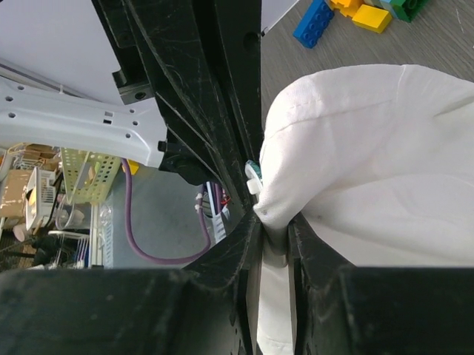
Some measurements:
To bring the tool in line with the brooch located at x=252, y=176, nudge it left.
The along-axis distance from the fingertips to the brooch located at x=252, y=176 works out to 0.013m.
